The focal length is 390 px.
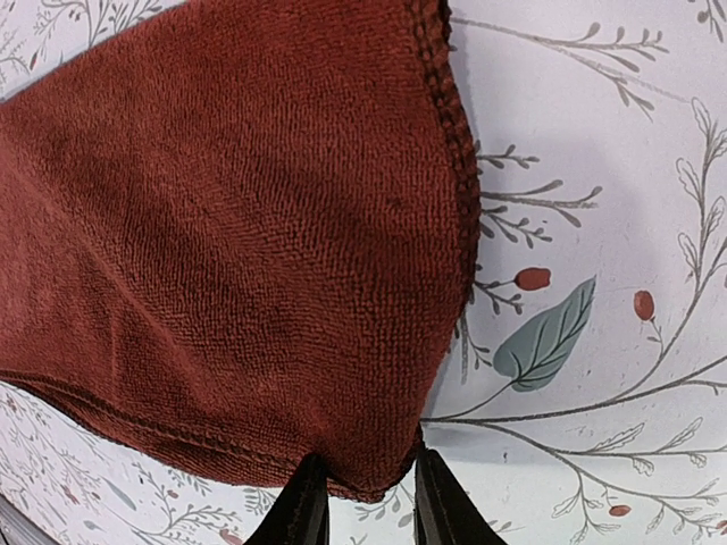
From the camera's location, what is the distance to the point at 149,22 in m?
0.089

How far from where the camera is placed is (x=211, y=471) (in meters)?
0.117

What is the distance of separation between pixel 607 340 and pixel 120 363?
0.493ft

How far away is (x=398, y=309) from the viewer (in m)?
0.086

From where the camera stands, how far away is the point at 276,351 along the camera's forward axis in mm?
99

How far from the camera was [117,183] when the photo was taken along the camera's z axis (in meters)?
0.100

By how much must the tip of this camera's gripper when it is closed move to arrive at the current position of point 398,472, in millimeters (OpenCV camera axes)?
(8, 3, 2)

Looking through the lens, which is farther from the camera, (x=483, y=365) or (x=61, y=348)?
(x=61, y=348)

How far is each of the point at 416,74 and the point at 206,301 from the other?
0.257ft

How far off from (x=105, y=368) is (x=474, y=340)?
0.427 ft

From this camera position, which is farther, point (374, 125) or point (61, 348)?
point (61, 348)

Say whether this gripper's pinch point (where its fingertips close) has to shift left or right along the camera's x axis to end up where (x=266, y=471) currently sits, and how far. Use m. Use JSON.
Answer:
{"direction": "left", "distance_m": 0.033}

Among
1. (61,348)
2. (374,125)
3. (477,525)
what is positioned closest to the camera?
(477,525)

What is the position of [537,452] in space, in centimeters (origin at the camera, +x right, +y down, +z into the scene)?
(4.8, 5.1, 9.2)

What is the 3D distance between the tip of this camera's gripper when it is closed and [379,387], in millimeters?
25

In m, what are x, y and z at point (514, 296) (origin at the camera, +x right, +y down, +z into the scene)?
(0.035, 0.006, 0.086)

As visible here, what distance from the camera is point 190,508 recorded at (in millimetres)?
136

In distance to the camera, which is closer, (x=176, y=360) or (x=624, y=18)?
(x=624, y=18)

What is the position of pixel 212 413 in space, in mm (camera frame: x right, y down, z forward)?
(-48, 46, 111)

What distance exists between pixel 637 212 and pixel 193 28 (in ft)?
0.402

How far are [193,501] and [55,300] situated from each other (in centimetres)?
10.3

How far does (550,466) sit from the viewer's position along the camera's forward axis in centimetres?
9.2

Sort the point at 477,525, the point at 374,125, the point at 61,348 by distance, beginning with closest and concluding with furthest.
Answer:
1. the point at 477,525
2. the point at 374,125
3. the point at 61,348

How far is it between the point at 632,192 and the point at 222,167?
10.0cm

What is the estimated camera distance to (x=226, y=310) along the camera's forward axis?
99mm

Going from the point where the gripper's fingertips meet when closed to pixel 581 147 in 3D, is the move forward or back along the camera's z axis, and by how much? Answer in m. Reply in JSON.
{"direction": "back", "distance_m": 0.019}

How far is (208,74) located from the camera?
8.7cm
